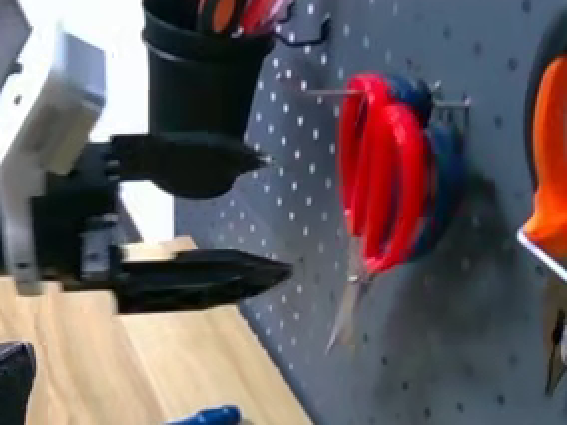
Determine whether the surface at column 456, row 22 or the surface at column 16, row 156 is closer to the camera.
the surface at column 16, row 156
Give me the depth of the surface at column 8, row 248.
~343 millimetres
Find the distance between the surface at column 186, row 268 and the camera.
~364 millimetres
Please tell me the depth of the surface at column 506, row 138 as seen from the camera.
~356 millimetres
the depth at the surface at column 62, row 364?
~612 millimetres
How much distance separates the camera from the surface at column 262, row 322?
~677 millimetres
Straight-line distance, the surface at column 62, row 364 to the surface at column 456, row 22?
~402 millimetres
